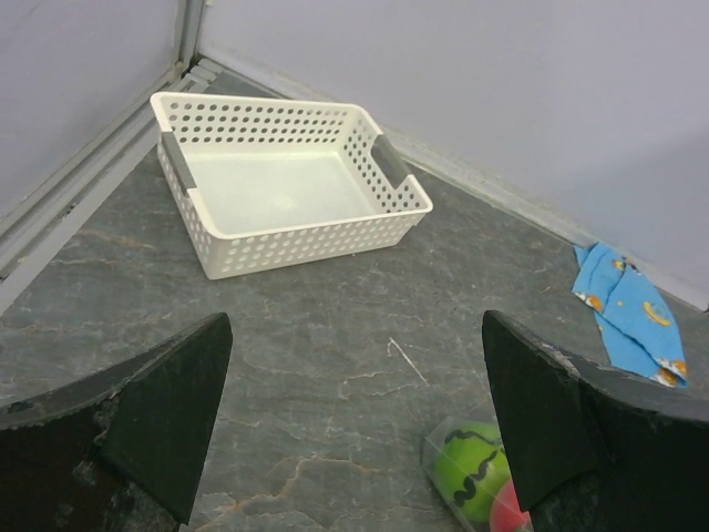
1. Depth to the striped green fruit near (474, 482), please. I need it in cm. Don't use digits.
thirty-six centimetres
2. I want to know how far the spot at pixel (342, 204) is from the camera. I need it in cm. Don't use digits.
sixty-one centimetres
3. Quick one: depth of the spot at pixel (211, 394) (cm)? Don't use digits.
thirteen centimetres
4. Quick one: the spot at pixel (460, 492) nearer the lens than the spot at pixel (613, 497)? Reply YES or NO.
NO
5. How far does the camera sit from the spot at pixel (402, 509) (cm)? Don't use digits.
thirty-nine centimetres
6. Of the spot at pixel (391, 339) and the spot at pixel (166, 354), which sits deeper in the scene?
the spot at pixel (391, 339)
7. Find the distance between the striped green fruit near (474, 482) and the spot at pixel (211, 394). I need it in cm. Don't use digits.
thirty-one centimetres
